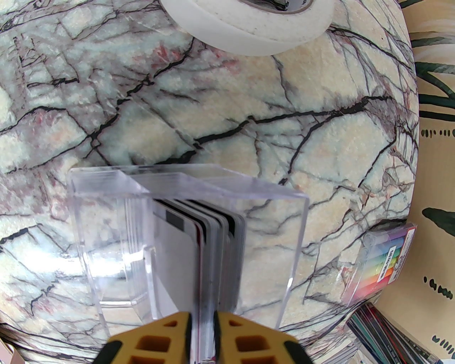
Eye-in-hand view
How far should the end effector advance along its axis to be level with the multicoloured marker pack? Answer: 3.5 inches
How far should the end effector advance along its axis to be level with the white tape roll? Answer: 2.7 inches
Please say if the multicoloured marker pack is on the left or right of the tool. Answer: Right
